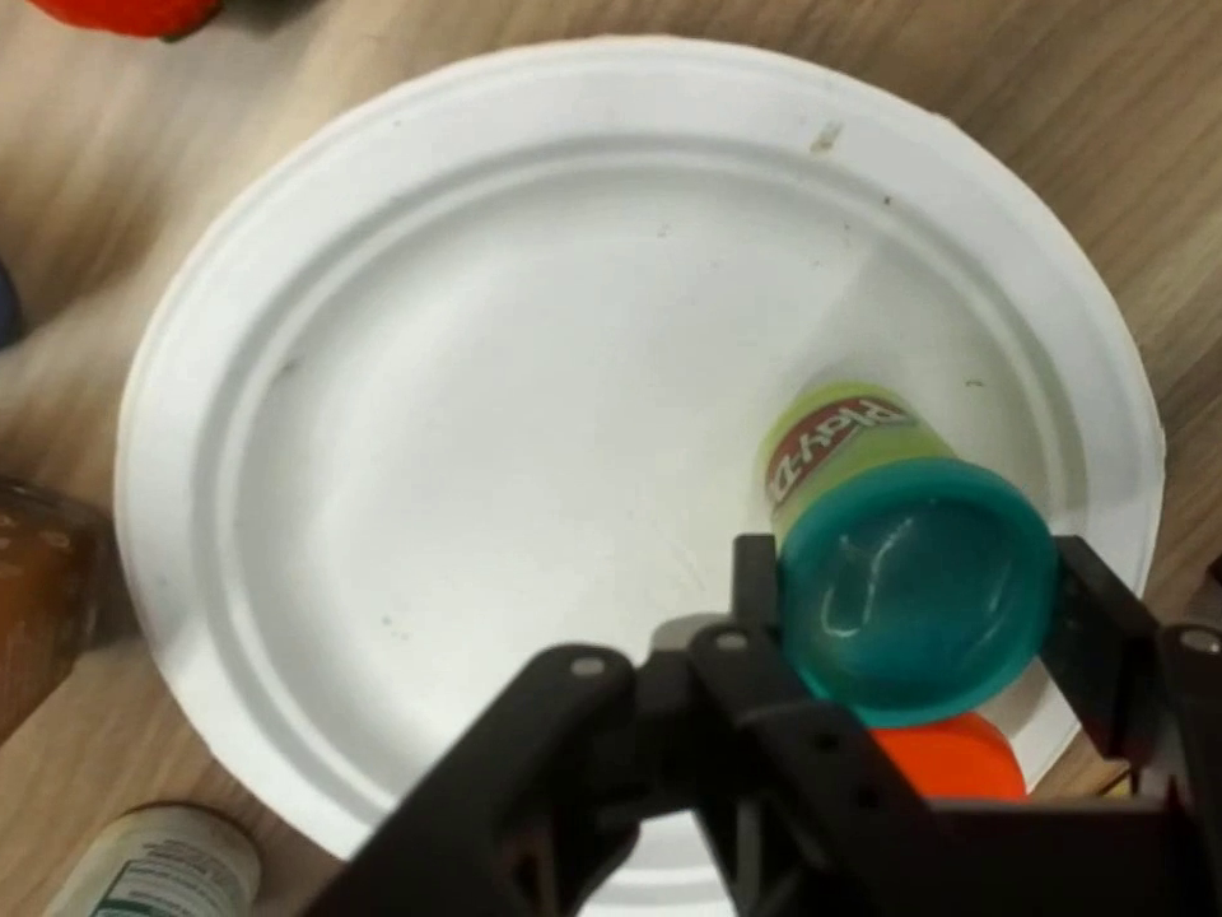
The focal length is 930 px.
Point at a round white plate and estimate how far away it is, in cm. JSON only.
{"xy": [502, 316], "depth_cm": 19.1}
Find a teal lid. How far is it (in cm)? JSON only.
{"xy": [920, 568], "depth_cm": 15.9}
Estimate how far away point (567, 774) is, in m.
0.100
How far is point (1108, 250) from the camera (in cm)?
19.8
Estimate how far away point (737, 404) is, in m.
0.204
